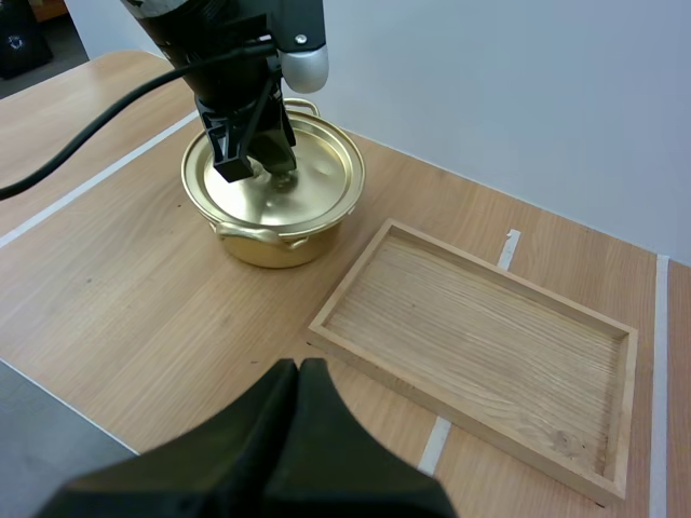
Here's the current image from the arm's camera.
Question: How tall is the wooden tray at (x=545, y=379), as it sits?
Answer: Approx. 0.9 inches.

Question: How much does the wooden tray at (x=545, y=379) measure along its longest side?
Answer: Approx. 10.2 inches.

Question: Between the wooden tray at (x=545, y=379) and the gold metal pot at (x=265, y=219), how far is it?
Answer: Approx. 11.0 inches.

